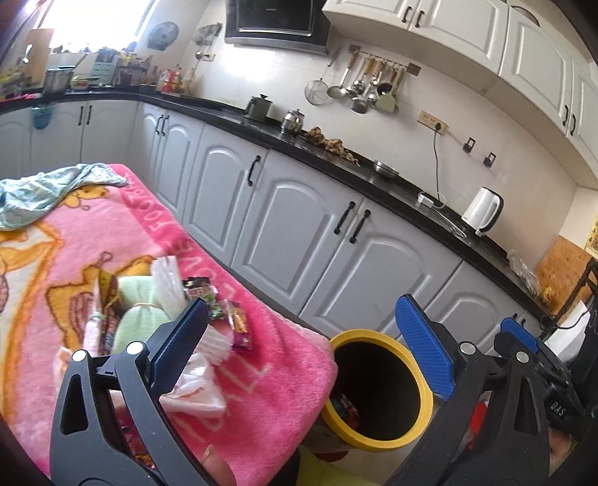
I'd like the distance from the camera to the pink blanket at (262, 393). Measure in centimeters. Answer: Looks like 22.5 centimeters.
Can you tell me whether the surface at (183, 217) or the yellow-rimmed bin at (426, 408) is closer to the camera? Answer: The yellow-rimmed bin at (426, 408), it seems.
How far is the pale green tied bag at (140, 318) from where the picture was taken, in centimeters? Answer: 20.2 centimeters or so.
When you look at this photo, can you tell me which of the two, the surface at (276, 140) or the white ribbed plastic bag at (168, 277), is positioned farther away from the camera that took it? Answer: The surface at (276, 140) is the more distant one.
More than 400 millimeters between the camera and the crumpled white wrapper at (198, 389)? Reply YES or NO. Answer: NO
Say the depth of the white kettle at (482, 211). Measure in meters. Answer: Approximately 0.814 meters.
